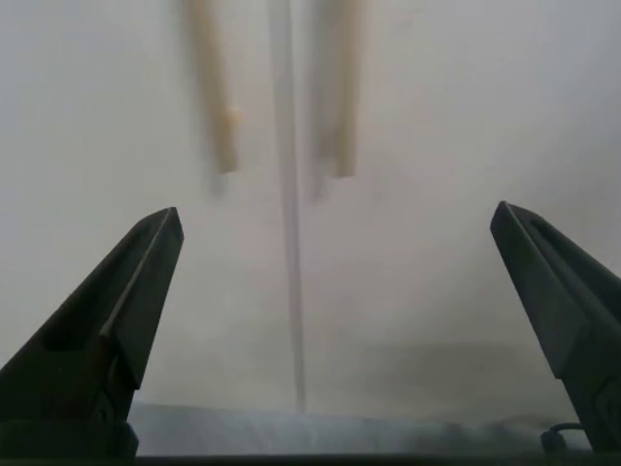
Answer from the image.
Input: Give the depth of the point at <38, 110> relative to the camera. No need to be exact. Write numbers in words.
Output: Twenty-five centimetres
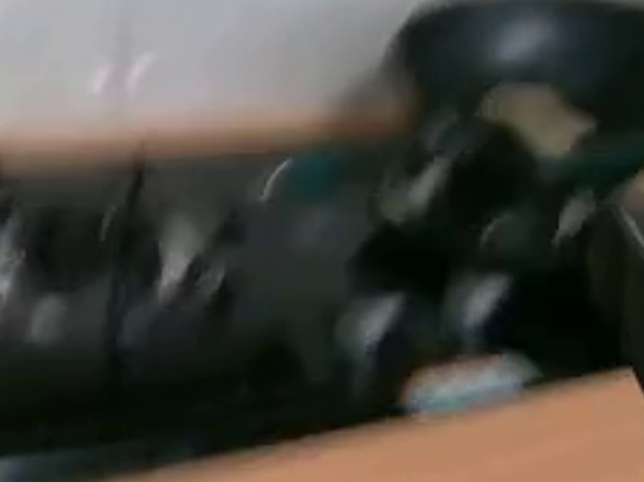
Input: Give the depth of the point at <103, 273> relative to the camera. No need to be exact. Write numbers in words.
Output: Sixty centimetres
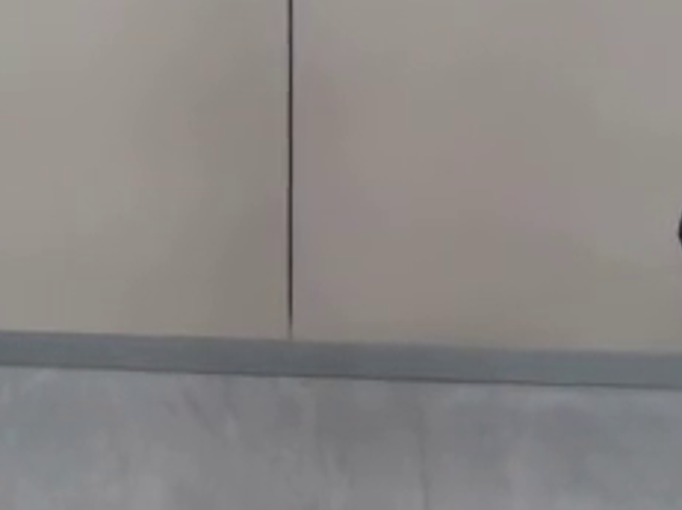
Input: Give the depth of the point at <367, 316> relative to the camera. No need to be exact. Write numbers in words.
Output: Eighty-two centimetres
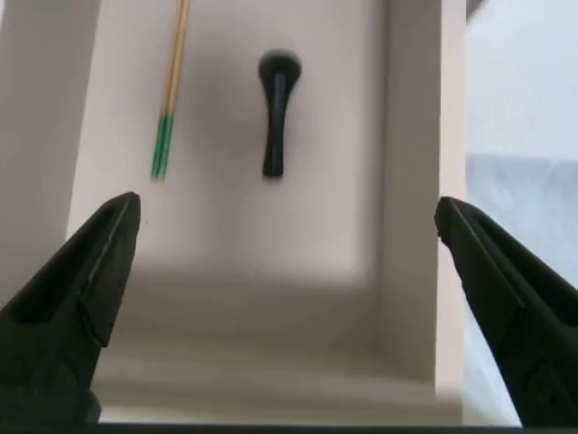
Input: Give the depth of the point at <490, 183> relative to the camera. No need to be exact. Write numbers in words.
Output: Eighty centimetres
